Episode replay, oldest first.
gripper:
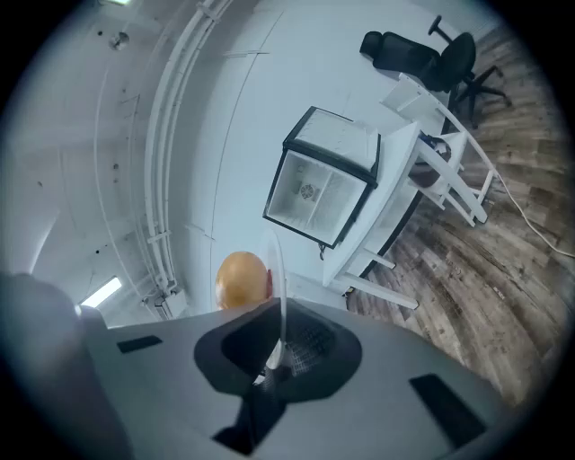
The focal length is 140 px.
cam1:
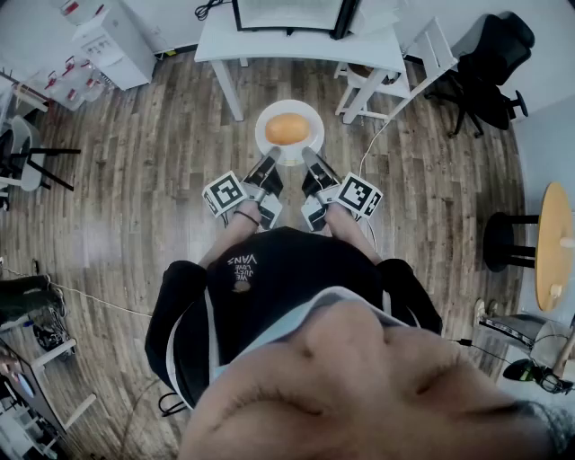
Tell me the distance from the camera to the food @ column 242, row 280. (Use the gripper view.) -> 0.132 meters.
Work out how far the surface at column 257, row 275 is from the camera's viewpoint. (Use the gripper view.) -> 0.139 meters.
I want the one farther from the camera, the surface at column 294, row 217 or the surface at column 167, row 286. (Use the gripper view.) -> The surface at column 167, row 286.
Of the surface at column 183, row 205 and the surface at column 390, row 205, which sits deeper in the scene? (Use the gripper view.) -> The surface at column 183, row 205.
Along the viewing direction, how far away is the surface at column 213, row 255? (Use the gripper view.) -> 1.952 meters.
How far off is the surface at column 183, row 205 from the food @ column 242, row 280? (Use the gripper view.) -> 2.230 meters.
